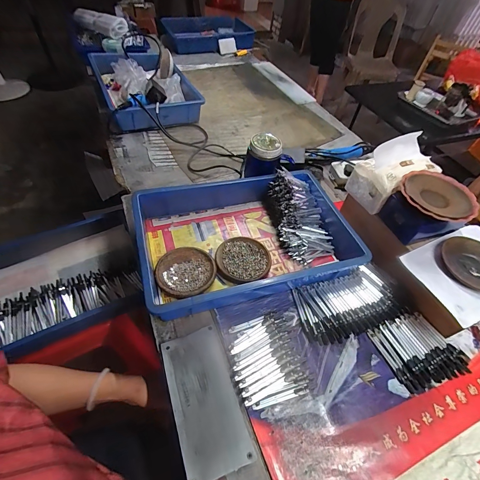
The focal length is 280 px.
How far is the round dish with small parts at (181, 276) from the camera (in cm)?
55.3
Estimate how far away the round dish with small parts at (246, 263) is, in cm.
59.0
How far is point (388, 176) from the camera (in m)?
0.537
